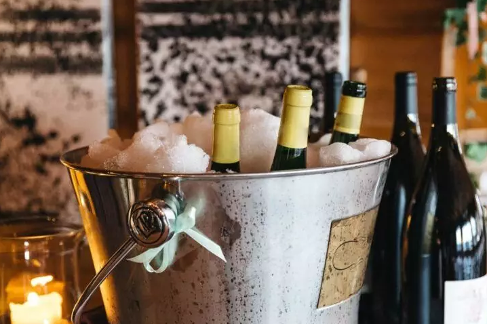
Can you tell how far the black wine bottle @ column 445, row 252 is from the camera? 118.9 cm.
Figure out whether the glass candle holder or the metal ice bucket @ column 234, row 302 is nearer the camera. The metal ice bucket.
